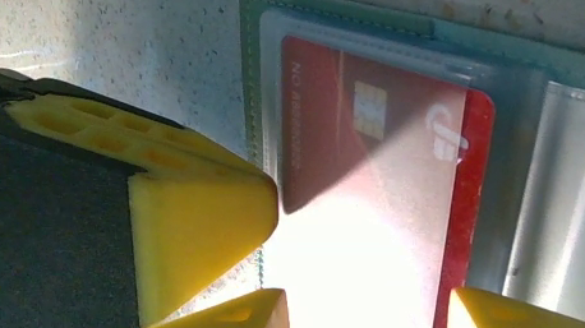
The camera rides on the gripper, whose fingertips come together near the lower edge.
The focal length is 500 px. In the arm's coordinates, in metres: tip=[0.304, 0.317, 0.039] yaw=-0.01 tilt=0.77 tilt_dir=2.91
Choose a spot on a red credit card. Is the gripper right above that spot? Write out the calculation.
Red credit card: at (372, 137)
Going straight down, the gripper lands at: (424, 274)
Offset right in the image ≈ -0.014 m
Offset up in the image ≈ 0.027 m
Image right, in the arm's axes = (cos(yaw), sin(yaw)) = (cos(-0.01), sin(-0.01)) = (1.000, -0.010)
Image up, in the arm's axes = (-sin(yaw), cos(yaw)) = (0.010, 1.000)
Move = offset right × image right + offset up × image up = -0.014 × (1.000, -0.010) + 0.027 × (0.010, 1.000) = (-0.014, 0.027) m
Goal = tip + move = (0.304, 0.317) + (-0.014, 0.027) = (0.290, 0.344) m
Length of the move = √((-0.014)² + 0.027²) = 0.030 m
Lined up (within 0.02 m)? 0.030 ≥ 0.02, so no
